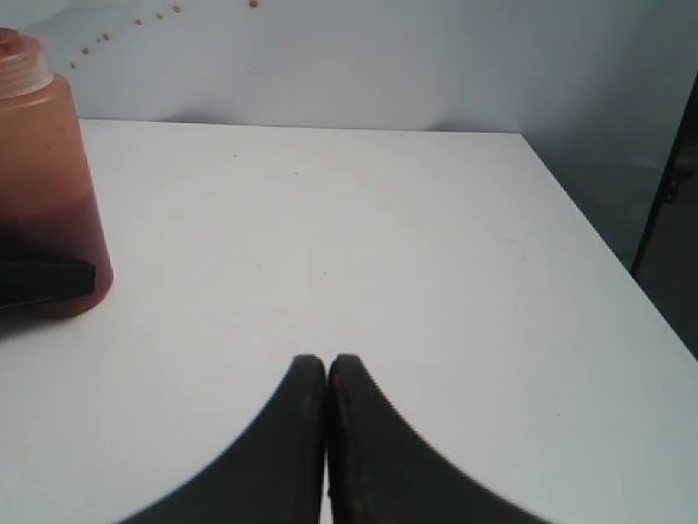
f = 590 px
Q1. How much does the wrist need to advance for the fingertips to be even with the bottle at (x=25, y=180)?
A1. 25.9 centimetres

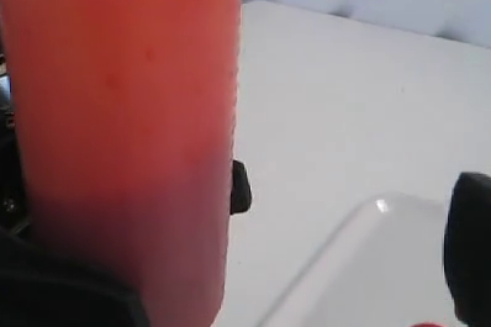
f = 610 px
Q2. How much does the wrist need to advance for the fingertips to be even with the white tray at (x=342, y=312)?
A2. 25.0 centimetres

